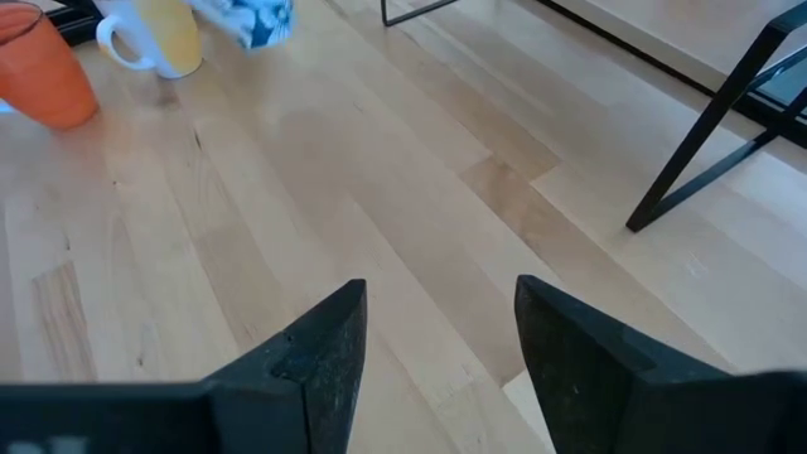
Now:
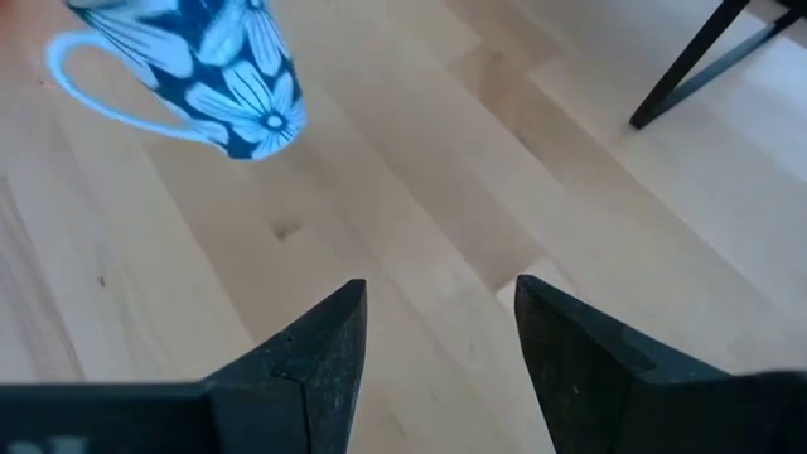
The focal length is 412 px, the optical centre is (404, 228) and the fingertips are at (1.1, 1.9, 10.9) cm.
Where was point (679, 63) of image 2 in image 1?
[666, 172]
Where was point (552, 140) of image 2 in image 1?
[554, 241]
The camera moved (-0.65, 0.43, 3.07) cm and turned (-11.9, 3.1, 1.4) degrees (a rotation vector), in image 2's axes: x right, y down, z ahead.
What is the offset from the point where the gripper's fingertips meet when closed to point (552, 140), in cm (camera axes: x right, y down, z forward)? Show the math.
Same point in image 1: (554, 241)
Lens distortion: small
With the camera's turn undone = (554, 241) rotated by (11.9, -3.1, -1.4) degrees = (531, 152)
Disparity in x = 531 - 552 = -21 px
Pixels from centre = 531 - 404 = 127 px
Depth = (focal length × move right - pixels from centre × move ahead) / disparity = (412 × (-0.65) - 127 × 3.07) / (-21) = (-267.8 - 389.89) / (-21) = -657.69 / (-21) = 31.3 cm
Right of the camera = (x - centre x) × depth / focal length = (552 - 404) × 31.3 / 412 = 11.2 cm
Down from the camera = (y - centre y) × depth / focal length = (140 - 228) × 31.3 / 412 = -6.7 cm
Offset = (right, down, depth) - fingertips = (11.2, -6.7, 31.3) - (1.1, 1.9, 10.9) = (10.1, -8.6, 20.4) cm
Between the fingers? no
